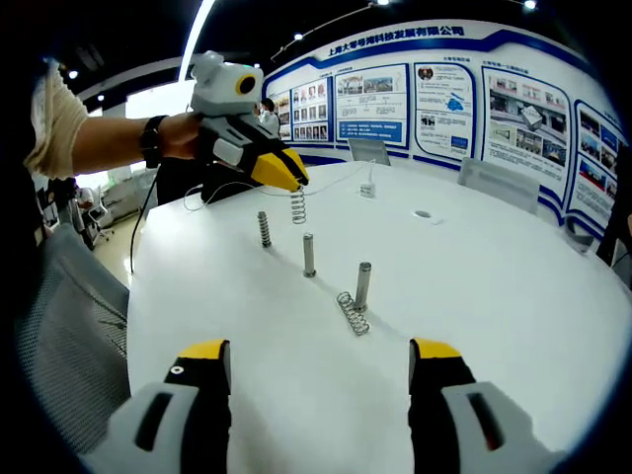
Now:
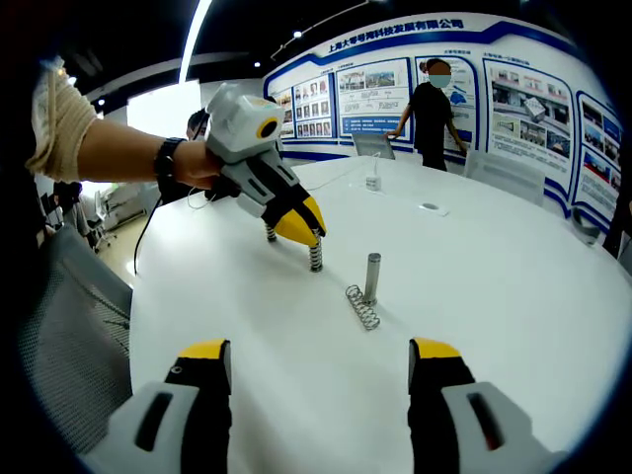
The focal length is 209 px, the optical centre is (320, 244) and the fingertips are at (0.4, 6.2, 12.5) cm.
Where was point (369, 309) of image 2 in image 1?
[359, 315]
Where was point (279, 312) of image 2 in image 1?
[274, 316]
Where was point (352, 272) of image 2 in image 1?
[342, 280]
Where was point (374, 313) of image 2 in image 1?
[364, 319]
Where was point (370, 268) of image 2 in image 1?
[361, 276]
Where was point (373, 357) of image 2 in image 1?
[364, 362]
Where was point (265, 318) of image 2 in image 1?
[260, 321]
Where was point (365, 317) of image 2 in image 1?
[356, 323]
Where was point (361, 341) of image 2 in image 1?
[352, 346]
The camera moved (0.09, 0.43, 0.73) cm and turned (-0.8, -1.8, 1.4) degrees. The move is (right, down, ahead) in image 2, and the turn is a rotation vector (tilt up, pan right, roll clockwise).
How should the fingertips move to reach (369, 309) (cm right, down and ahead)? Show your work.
In image 1: (359, 315)
Lens distortion: small
Corrected for the turn = (359, 315) rotated by (0.8, 1.8, -1.4) degrees = (367, 311)
Shift in x = 367 − 369 = -2 px, too small to triangulate
Estimated depth ≈ 18.9 cm
Right of the camera ≈ 4.7 cm
Down from the camera ≈ 6.3 cm
From the fingertips = (right, down, depth) − fingertips = (4.7, 6.3, 18.9) − (0.4, 6.2, 12.5) = (4.3, 0.1, 6.4) cm
Between the fingers? no
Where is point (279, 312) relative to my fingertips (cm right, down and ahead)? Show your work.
In image 1: (274, 316)
Lens distortion: small
Corrected for the turn = (274, 316) rotated by (0.8, 1.8, -1.4) degrees = (283, 313)
Shift in x = 283 − 279 = 4 px, too small to triangulate
Estimated depth ≈ 20.1 cm
Right of the camera ≈ -4.1 cm
Down from the camera ≈ 7.0 cm
From the fingertips = (right, down, depth) − fingertips = (-4.1, 7.0, 20.1) − (0.4, 6.2, 12.5) = (-4.5, 0.8, 7.6) cm
Between the fingers? no
